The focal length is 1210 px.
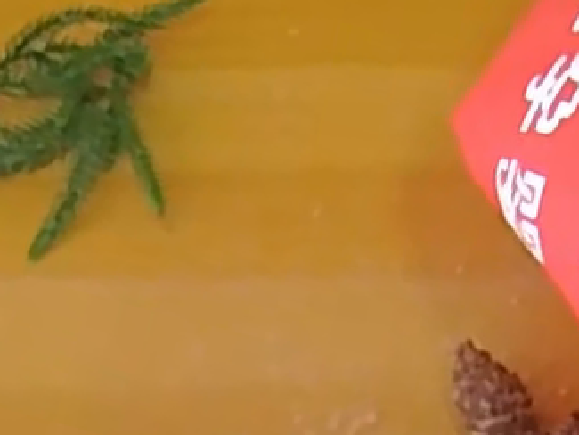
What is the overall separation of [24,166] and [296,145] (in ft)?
0.34

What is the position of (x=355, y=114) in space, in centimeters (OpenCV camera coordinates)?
(2.5, -3.9, 46.4)

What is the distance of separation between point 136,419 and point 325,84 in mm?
156

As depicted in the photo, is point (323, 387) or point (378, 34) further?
point (378, 34)

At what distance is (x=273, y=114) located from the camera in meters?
0.47

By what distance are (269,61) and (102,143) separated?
2.99 inches

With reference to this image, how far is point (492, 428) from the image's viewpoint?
1.171 feet

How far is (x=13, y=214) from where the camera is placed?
45.5 cm

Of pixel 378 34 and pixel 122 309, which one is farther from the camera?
pixel 378 34

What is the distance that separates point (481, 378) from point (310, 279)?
79 mm

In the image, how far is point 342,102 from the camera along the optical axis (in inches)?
18.44

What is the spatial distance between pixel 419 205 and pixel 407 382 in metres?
0.07

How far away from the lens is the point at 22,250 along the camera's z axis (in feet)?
1.46

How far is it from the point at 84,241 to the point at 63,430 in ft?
0.24

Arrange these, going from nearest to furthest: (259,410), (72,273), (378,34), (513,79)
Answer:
1. (513,79)
2. (259,410)
3. (72,273)
4. (378,34)

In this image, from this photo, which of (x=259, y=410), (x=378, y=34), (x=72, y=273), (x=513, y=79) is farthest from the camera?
(x=378, y=34)

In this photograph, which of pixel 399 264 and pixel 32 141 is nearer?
pixel 399 264

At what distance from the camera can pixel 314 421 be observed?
1.269 ft

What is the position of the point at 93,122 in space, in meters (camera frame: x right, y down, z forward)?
(-0.073, -0.035, 0.461)

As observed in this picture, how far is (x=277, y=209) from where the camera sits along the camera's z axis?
438 mm

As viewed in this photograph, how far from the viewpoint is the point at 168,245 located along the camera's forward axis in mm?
436

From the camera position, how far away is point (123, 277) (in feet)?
1.42

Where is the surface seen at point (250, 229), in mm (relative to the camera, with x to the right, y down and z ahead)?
(-14, 4, 435)
